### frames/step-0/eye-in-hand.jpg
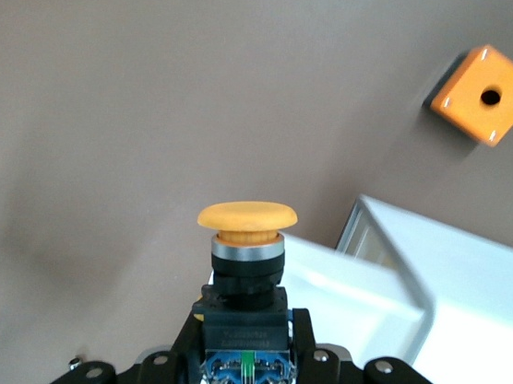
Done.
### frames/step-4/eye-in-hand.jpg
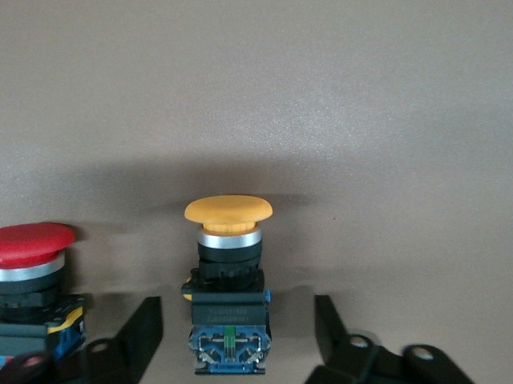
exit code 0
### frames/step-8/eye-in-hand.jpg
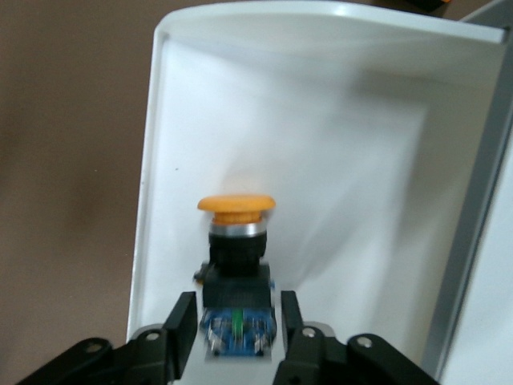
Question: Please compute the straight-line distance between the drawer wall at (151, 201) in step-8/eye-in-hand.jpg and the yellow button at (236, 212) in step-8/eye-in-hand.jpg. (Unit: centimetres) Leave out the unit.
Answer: 5.8

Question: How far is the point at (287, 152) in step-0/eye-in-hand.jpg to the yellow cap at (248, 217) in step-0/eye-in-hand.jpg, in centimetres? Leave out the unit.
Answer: 34.3

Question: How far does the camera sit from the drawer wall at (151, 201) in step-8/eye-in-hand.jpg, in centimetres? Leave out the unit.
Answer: 17.2

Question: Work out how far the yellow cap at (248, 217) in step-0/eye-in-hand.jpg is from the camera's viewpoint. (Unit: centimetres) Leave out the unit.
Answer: 13.5

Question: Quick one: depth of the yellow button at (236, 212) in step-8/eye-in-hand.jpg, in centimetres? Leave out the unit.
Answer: 14.2

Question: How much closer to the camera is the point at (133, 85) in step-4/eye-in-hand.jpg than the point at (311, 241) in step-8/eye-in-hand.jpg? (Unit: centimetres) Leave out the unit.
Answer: 2.6

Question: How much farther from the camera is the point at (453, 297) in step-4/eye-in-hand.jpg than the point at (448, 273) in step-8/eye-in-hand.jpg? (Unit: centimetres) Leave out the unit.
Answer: 2.9

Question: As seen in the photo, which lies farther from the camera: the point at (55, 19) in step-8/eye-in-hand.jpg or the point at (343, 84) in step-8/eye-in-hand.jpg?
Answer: point at (55, 19) in step-8/eye-in-hand.jpg

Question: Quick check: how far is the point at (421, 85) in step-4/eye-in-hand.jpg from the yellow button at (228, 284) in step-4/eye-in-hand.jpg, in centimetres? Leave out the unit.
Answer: 13.6

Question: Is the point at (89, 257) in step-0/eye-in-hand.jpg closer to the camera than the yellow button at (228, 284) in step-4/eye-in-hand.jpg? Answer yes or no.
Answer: No.

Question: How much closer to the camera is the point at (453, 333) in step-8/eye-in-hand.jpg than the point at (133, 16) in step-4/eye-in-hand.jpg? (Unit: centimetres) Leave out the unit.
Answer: 2.1

